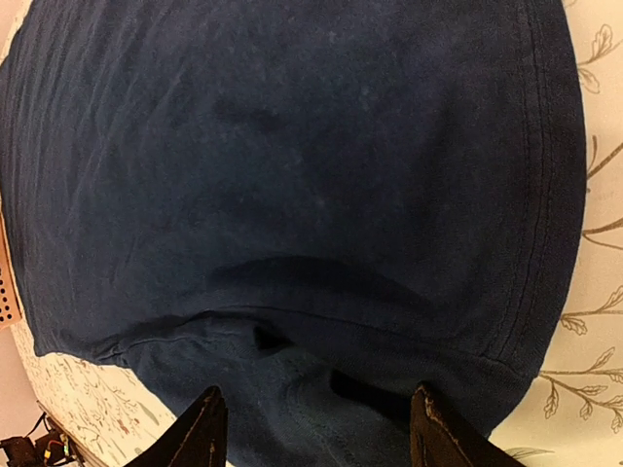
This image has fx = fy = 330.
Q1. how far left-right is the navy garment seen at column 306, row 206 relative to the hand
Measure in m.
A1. left: 0.003 meters

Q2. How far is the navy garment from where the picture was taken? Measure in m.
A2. 0.105 meters

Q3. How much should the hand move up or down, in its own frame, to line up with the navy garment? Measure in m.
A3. up: 0.050 meters

